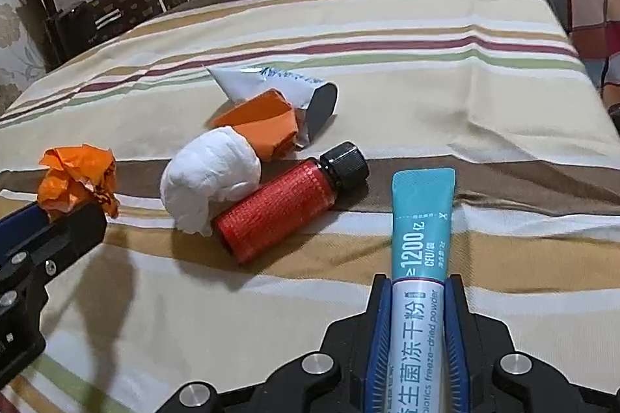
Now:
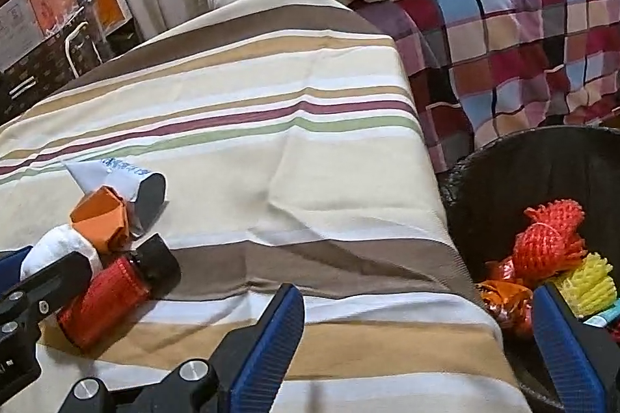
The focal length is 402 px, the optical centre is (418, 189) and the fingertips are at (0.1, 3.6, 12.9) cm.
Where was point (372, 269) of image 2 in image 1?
[585, 192]
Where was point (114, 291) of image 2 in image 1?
[299, 199]
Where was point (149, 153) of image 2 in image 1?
[302, 69]
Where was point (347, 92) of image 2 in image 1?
[513, 33]
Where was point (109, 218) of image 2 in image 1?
[278, 122]
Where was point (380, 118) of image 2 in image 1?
[555, 61]
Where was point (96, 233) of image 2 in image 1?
[262, 137]
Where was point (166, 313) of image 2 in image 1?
[354, 225]
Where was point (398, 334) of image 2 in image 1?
[616, 253]
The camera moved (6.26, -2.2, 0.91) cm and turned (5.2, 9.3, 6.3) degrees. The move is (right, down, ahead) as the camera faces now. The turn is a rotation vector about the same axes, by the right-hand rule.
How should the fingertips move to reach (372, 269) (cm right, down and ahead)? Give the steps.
Match in image 1: (585, 192)
Lens distortion: too large to triangulate
Estimated depth ≈ 15.7 cm
Right of the camera = (x - centre x) * depth / focal length = (372 - 418) * 15.7 / 402 = -1.8 cm
Down from the camera = (y - centre y) * depth / focal length = (269 - 189) * 15.7 / 402 = 3.1 cm
Offset = (right, down, depth) - fingertips = (-1.8, 3.1, 15.7) - (0.1, 3.6, 12.9) = (-1.9, -0.5, 2.8) cm
Between the fingers? no
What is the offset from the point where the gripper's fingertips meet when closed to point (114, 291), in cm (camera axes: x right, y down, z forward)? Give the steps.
Match in image 1: (299, 199)
Lens distortion: too large to triangulate
Estimated depth ≈ 13.7 cm
Right of the camera ≈ -13.6 cm
Down from the camera ≈ 4.6 cm
Offset = (right, down, depth) - fingertips = (-13.6, 4.6, 13.7) - (0.1, 3.6, 12.9) = (-13.7, 1.0, 0.8) cm
Between the fingers? no
